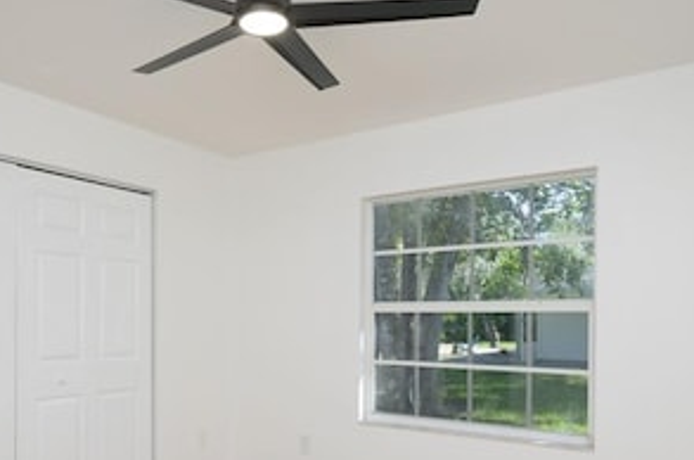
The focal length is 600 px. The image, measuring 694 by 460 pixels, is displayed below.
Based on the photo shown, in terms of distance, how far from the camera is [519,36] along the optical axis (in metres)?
2.92

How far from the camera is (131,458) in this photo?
3664 mm

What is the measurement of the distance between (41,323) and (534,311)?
9.27ft

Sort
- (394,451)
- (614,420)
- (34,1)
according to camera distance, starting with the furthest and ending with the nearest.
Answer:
(394,451)
(614,420)
(34,1)

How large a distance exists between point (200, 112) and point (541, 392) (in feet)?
8.49

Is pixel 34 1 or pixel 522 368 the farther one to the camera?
pixel 522 368

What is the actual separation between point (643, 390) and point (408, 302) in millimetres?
1425

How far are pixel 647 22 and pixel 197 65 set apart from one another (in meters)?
1.99

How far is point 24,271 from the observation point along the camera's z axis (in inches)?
125

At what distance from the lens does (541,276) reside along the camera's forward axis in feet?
11.8

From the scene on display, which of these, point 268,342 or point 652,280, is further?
point 268,342

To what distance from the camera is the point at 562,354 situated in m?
3.47

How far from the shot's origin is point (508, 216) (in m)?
3.75

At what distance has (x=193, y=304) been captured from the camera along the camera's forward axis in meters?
4.26

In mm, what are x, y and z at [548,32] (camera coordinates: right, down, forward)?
(843, -826, 2891)

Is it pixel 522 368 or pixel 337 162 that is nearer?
pixel 522 368

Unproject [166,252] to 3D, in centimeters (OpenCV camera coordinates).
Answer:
(-127, 17, 410)

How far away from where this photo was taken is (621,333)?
326cm

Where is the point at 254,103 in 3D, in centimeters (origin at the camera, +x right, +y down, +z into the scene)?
(-56, -71, 357)

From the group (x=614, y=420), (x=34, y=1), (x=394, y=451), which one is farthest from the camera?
(x=394, y=451)

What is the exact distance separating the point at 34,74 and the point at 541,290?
2990 millimetres

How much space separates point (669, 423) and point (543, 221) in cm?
123

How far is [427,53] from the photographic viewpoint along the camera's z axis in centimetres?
303
